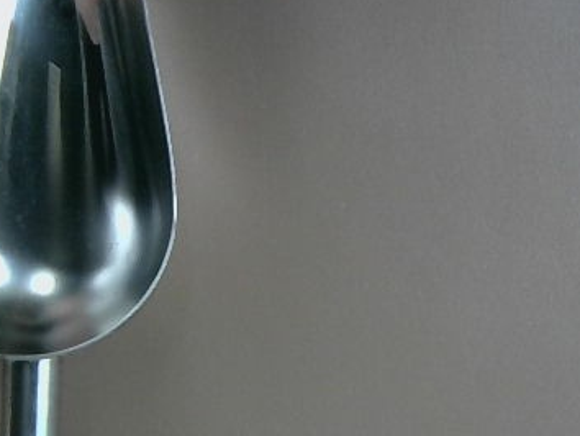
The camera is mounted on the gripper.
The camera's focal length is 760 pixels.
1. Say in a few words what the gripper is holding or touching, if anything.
Nothing visible; no gripper in view
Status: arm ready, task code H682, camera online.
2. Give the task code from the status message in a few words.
H682
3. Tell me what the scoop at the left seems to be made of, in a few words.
Shiny metal, perhaps stainless steel
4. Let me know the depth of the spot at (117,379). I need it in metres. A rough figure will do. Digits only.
0.31
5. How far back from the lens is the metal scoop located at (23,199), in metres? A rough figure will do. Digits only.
0.29
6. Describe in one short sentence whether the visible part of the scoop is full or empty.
The visible part of the scoop looks empty.
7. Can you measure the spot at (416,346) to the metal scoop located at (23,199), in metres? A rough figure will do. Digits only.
0.16
